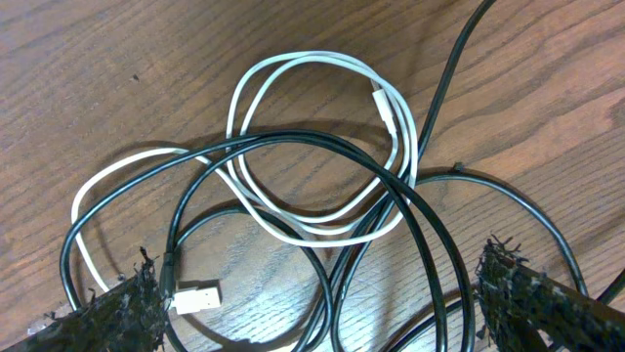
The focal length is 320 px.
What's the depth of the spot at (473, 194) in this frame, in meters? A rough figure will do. 0.18 meters, roughly.
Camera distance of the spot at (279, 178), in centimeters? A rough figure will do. Roughly 19 centimeters.
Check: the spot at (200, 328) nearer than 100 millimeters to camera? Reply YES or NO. NO
